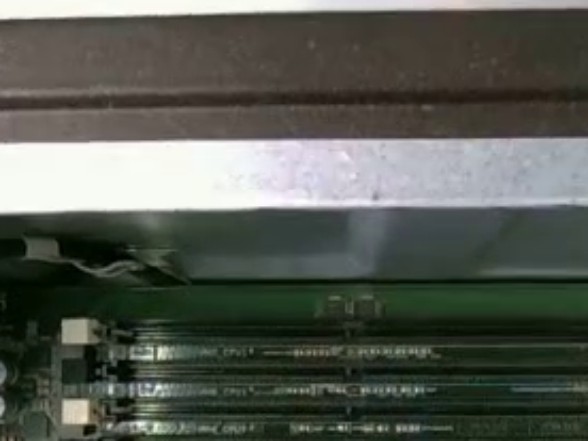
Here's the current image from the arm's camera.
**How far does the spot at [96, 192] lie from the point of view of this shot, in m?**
0.082 metres

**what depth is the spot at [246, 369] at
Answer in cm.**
22.3 centimetres

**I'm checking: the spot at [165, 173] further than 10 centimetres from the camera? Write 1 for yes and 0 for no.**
0

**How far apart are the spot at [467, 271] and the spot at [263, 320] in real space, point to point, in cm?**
5.6 centimetres

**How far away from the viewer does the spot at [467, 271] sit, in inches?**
8.2 inches

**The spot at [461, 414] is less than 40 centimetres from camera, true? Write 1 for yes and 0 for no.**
1

